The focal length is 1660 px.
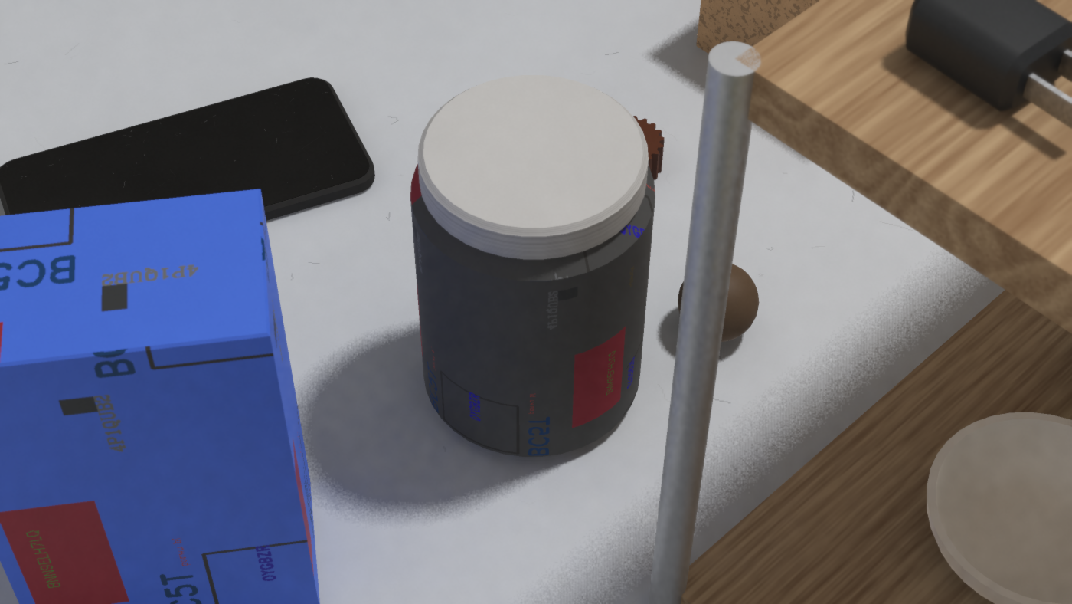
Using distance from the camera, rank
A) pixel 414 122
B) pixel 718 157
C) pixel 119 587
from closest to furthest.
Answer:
pixel 718 157, pixel 119 587, pixel 414 122

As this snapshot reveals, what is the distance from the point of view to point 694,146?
0.747 m

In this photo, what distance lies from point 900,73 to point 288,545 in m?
0.268

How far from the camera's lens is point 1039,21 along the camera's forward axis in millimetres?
381

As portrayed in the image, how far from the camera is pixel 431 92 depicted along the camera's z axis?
0.770 m

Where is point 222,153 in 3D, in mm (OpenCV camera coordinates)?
(-138, -65, 731)

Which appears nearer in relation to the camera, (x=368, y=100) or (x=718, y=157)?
(x=718, y=157)

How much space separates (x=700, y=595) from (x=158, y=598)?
0.186 meters

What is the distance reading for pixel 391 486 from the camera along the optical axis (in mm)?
626

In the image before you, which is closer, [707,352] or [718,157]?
[718,157]

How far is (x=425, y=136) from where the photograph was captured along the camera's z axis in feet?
1.865

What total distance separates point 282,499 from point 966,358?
0.279 meters

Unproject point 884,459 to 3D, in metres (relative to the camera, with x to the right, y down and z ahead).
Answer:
(0.130, 0.059, 0.616)

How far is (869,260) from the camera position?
0.702 m

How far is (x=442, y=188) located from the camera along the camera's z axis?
1.810 ft

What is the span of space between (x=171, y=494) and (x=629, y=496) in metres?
0.182

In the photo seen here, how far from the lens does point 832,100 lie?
389mm
